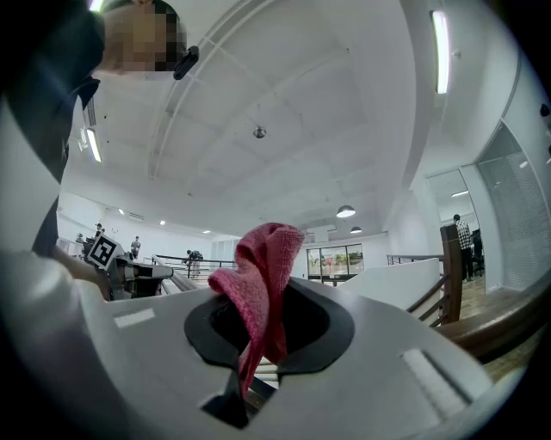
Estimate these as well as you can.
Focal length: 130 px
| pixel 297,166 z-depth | 3.36 metres |
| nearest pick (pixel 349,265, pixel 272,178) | Pixel 272,178 |
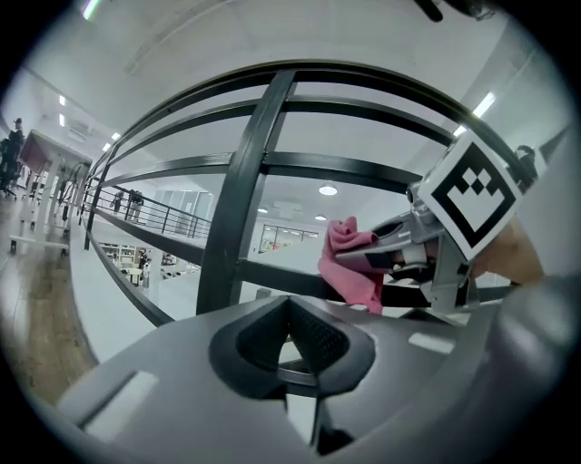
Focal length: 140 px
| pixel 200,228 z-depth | 4.83 metres |
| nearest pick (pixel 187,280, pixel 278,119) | Pixel 278,119 |
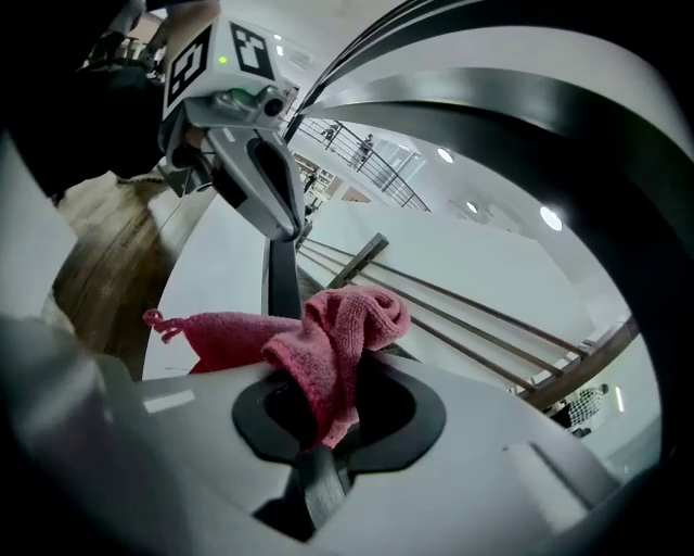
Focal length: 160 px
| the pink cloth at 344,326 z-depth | 0.09 metres |
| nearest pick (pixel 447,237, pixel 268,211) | Pixel 268,211 |
